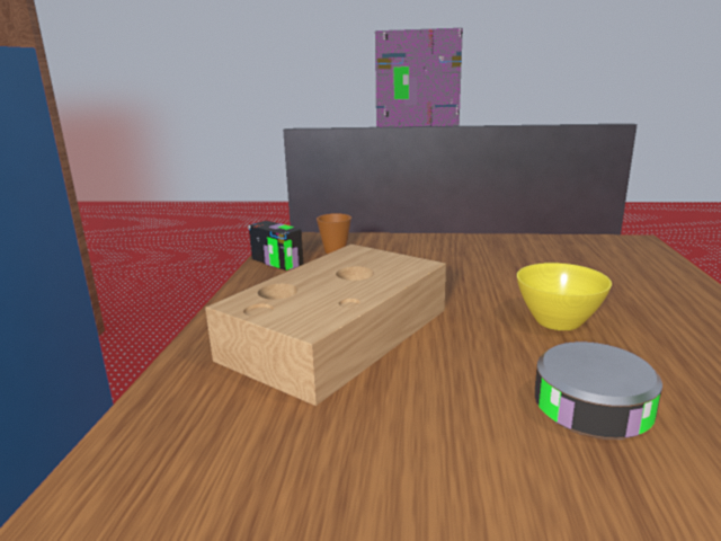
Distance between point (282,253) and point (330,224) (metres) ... 0.082
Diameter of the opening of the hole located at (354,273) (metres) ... 0.038
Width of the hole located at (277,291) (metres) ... 0.037
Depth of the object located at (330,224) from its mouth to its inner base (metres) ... 0.046
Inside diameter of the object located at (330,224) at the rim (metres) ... 0.043
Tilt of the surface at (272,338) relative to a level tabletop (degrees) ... 90
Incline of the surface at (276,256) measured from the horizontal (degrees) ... 90
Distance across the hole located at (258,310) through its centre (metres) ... 0.026
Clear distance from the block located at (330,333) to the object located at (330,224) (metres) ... 0.113
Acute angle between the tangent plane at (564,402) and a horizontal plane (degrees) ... 90
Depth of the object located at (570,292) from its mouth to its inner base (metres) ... 0.042
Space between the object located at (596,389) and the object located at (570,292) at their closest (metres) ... 0.066
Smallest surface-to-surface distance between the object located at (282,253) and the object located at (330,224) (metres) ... 0.043
